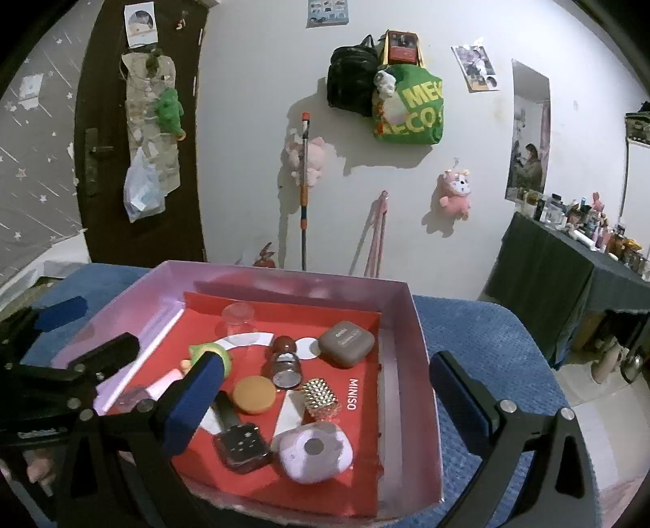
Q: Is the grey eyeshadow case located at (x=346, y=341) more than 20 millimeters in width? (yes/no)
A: yes
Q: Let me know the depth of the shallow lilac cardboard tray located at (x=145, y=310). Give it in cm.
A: 25.6
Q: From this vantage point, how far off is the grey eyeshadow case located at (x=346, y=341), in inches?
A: 9.5
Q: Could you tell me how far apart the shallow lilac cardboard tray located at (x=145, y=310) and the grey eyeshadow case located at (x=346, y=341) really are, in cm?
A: 25.2
